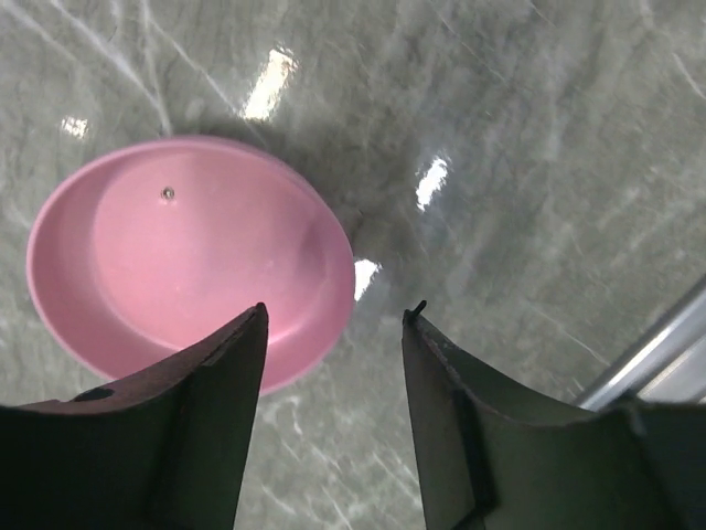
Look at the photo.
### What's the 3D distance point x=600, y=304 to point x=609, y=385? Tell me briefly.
Somewhere around 4.7 centimetres.

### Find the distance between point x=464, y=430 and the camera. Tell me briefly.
6.7 centimetres, roughly.

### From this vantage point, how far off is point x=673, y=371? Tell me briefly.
Maybe 20.6 centimetres.

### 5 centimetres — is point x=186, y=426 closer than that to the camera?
no

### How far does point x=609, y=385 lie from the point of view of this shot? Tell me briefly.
Its depth is about 20.9 centimetres.

